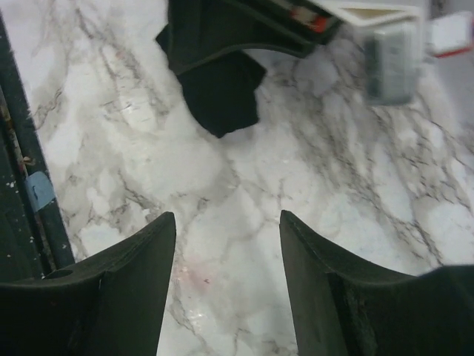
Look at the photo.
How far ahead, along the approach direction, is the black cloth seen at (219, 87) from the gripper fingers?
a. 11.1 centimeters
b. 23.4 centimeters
a. 11.1 centimeters

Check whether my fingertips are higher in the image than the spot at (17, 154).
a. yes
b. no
b. no

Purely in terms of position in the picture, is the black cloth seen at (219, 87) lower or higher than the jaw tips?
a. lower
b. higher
b. higher

